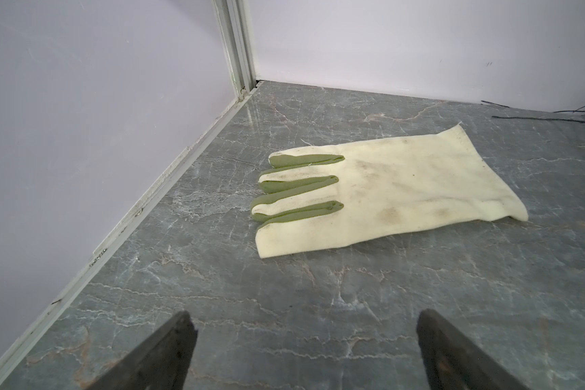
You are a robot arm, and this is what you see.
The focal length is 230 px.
> Which is further into the scene, the table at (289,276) or the pale glove?
pale glove
> Looking at this picture, how long is the pale glove, in centimetres?
26.5
